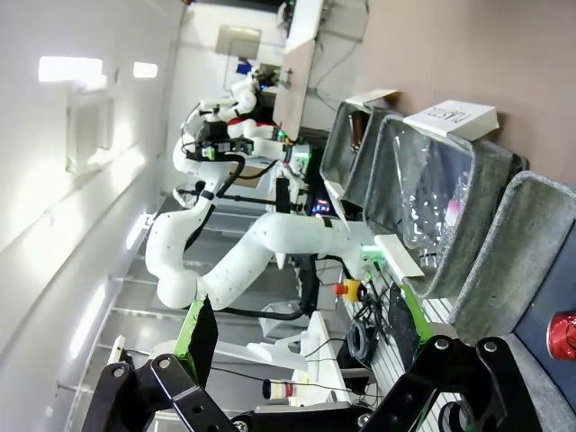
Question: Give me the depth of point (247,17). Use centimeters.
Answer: 498.4cm

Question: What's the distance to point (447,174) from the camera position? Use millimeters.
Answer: 507mm

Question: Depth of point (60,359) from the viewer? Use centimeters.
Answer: 243.4cm

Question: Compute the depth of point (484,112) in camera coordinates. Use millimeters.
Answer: 375mm

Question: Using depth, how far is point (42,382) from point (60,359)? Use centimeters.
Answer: 38.9cm

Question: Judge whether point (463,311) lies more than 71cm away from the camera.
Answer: no

